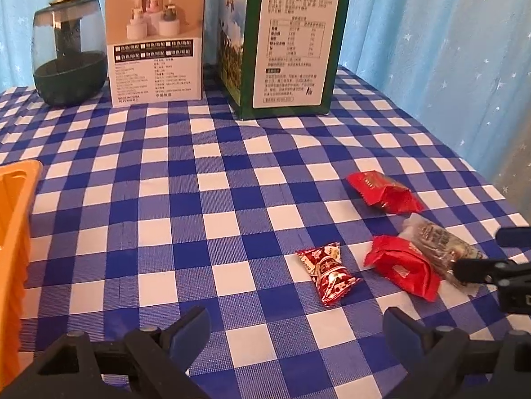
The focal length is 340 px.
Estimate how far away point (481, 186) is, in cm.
38.5
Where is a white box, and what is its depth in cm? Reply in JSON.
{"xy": [156, 38], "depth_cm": 35.9}
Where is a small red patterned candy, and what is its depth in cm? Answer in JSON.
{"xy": [327, 275], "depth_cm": 23.7}
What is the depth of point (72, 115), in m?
0.378
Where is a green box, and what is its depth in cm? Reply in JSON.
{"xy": [288, 35], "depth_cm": 34.4}
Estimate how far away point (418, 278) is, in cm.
24.4
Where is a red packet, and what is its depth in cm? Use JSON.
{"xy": [403, 266], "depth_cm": 24.7}
